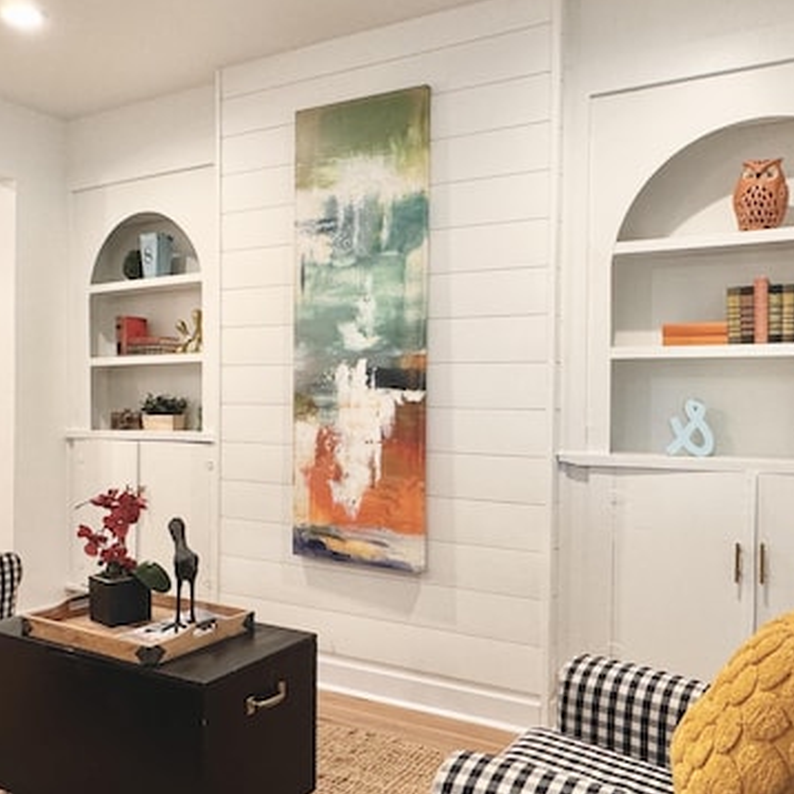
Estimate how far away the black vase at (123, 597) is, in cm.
236.3
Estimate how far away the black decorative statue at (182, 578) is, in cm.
231.8
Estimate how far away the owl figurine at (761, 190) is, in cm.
279.7
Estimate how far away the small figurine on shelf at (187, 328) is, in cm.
428.1
